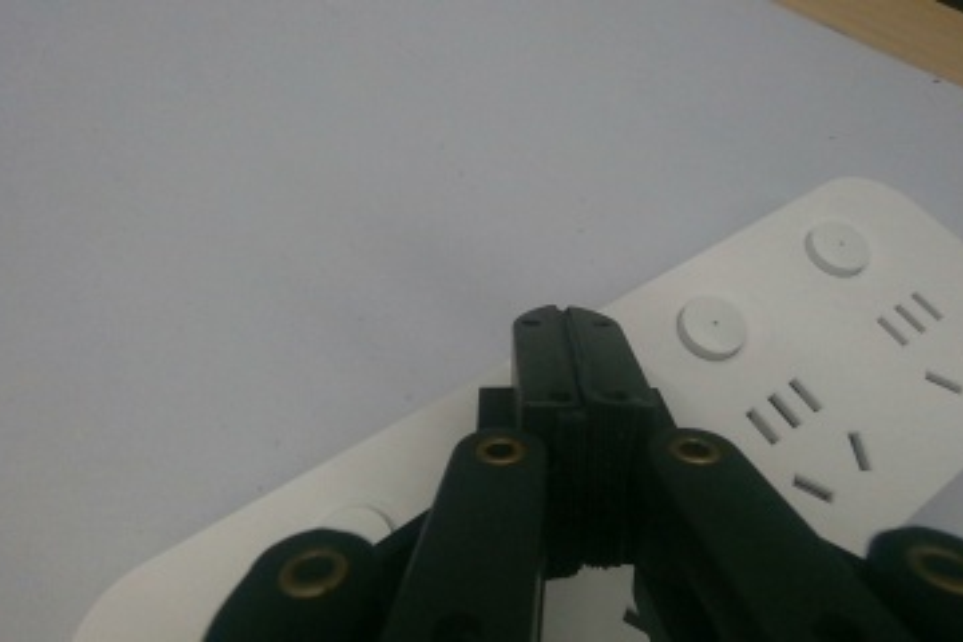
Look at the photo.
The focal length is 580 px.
Looking at the picture, what's the actual width of the round button near column 712, row 325? I need it in centimetres.
-> 1.5 centimeters.
How far do you reckon the round button near column 712, row 325 is from the white power strip near column 838, row 341?
A) 5.2 centimeters
B) 0.9 centimeters
C) 1.6 centimeters
D) 2.9 centimeters
-> D
